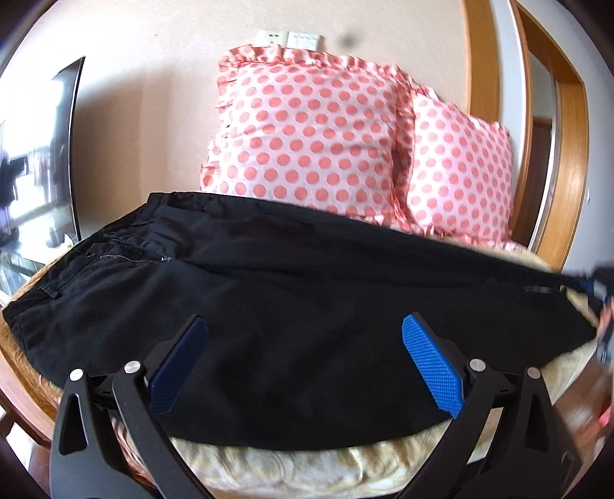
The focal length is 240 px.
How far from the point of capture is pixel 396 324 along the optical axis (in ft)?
0.695

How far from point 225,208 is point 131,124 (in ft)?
1.704

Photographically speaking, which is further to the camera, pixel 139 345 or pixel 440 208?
pixel 440 208

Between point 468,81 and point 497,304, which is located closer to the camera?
point 497,304

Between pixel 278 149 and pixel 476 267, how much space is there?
44.9cm

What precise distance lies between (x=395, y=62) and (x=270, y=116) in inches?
16.64

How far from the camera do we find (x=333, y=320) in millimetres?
211

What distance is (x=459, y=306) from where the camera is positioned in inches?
9.51

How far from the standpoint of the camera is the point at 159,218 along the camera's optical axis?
37.0 centimetres

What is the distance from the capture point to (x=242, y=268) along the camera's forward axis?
0.263m

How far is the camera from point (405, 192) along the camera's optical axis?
57.2cm

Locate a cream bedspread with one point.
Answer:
(292,465)

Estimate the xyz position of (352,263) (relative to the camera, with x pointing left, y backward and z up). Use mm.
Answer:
(-58, -292, -16)

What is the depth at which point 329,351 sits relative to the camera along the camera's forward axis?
17.7 centimetres

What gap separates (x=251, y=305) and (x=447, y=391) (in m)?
0.180

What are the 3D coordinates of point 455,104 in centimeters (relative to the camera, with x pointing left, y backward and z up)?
(-48.2, -53.5, 47.3)

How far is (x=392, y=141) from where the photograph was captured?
1.702 feet
